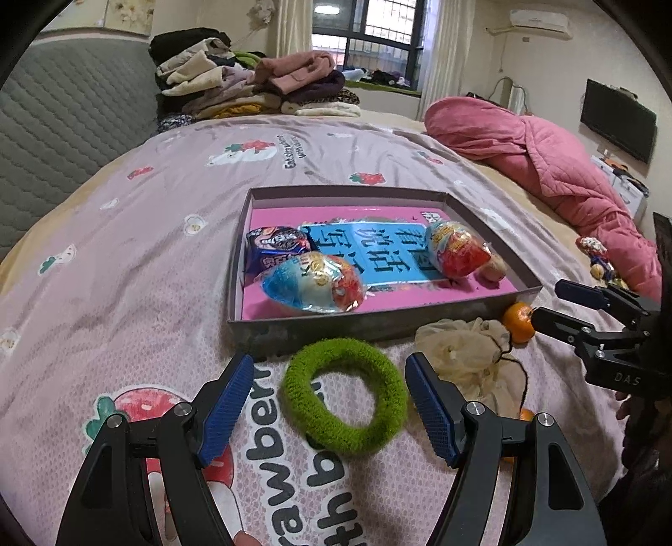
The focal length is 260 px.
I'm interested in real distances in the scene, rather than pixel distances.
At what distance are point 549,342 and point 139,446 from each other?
322mm

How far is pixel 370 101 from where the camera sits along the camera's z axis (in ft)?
7.549

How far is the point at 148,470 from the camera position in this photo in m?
0.098

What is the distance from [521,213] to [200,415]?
23.05 inches

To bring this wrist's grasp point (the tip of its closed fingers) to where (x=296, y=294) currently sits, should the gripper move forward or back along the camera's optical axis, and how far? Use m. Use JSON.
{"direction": "forward", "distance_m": 0.034}

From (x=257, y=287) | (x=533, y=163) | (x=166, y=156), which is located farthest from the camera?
(x=533, y=163)

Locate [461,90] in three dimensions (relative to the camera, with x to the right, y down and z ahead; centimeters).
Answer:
(153.2, -233.8, 211.1)

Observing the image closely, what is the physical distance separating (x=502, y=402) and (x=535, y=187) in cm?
80.6

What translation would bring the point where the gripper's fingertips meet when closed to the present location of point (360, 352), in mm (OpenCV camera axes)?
(19, 7, 33)

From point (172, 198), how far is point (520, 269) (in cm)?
49.0

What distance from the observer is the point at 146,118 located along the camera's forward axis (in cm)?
73.1

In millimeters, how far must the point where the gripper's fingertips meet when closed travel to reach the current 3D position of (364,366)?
43

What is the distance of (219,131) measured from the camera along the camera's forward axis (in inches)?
24.55

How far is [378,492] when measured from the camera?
0.375 feet

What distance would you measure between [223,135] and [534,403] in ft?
2.707

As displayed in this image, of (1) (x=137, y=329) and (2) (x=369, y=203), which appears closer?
(1) (x=137, y=329)

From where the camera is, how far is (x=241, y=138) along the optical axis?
569 mm

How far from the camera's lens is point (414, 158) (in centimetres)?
56.5

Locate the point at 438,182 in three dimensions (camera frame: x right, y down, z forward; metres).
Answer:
(0.220, -0.219, 0.474)

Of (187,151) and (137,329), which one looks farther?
(187,151)

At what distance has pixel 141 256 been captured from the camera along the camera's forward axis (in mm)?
226

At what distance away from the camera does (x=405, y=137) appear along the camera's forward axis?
0.732m

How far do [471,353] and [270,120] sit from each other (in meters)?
0.911

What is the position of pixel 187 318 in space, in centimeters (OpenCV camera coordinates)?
(-12.1, 2.6, 19.2)

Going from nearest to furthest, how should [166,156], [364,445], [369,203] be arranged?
[364,445]
[369,203]
[166,156]

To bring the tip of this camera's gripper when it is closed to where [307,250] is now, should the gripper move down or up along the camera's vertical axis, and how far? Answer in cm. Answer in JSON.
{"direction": "up", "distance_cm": 6.7}

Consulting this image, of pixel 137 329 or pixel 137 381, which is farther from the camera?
pixel 137 329
